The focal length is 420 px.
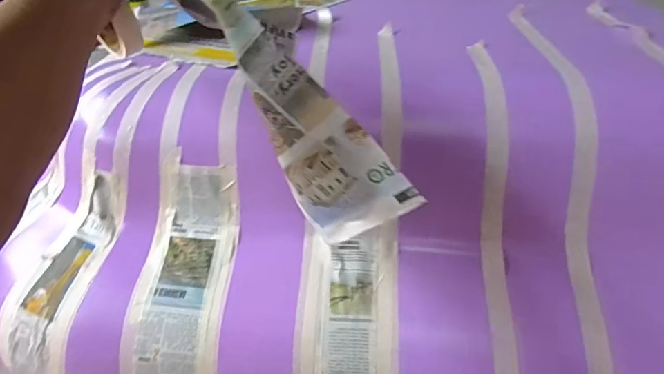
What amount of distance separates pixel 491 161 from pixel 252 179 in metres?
0.40

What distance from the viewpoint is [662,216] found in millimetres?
537

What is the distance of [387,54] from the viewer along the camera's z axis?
63.4 cm

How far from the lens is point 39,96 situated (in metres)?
0.27

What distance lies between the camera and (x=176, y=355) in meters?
0.52

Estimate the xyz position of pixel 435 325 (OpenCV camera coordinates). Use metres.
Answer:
(0.132, 0.178, 0.572)

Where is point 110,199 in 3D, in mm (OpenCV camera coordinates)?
(-321, 18, 588)

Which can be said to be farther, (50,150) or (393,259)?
(393,259)

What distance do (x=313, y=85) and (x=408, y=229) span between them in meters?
0.28

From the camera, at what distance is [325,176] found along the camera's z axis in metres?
0.45

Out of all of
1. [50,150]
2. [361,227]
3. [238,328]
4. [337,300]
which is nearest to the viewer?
[50,150]

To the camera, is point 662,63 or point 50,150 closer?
point 50,150

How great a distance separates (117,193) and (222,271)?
0.637 ft

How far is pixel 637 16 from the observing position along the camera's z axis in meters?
0.72

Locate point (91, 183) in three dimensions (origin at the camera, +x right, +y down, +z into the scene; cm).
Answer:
(-35.7, -0.6, 60.0)

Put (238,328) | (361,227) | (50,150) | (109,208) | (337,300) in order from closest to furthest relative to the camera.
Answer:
(50,150) < (361,227) < (337,300) < (109,208) < (238,328)

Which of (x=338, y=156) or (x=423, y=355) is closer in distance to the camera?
(x=338, y=156)

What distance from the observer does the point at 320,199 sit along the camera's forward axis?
0.48 meters

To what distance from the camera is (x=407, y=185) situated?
1.361 ft

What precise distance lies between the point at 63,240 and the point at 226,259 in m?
0.25

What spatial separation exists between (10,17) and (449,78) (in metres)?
0.53

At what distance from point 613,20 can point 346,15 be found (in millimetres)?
444

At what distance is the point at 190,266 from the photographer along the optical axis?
0.56 metres
